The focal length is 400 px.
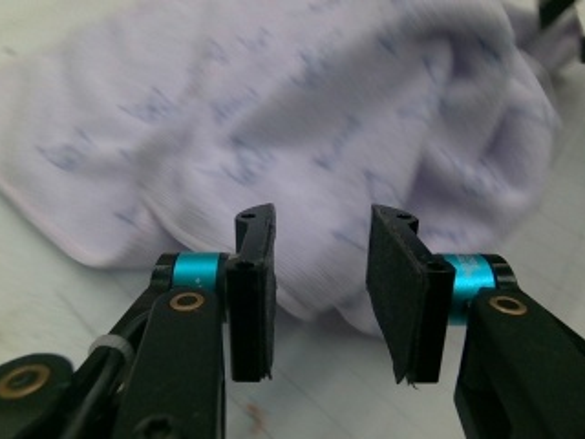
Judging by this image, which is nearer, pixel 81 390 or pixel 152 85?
pixel 81 390

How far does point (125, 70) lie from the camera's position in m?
0.254

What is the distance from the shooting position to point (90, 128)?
22.2 cm

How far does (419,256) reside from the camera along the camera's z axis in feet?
0.262

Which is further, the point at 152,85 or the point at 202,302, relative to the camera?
the point at 152,85

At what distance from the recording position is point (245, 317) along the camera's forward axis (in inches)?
2.98

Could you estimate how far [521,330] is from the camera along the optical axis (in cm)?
6.5

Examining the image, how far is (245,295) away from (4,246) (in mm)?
157

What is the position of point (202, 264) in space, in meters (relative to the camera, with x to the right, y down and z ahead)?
(-0.019, 0.009, 0.081)

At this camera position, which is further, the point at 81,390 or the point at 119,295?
the point at 119,295

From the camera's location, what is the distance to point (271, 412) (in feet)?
0.486

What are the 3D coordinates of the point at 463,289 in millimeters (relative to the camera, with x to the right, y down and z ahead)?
(34, 14, 79)

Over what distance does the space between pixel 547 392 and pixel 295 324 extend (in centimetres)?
12.2

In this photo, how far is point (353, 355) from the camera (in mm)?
164

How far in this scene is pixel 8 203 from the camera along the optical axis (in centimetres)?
18.8

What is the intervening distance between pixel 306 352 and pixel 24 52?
262 mm

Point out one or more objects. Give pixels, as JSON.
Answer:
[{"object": "cloth", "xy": [280, 138]}]

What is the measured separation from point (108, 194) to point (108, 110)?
65 mm
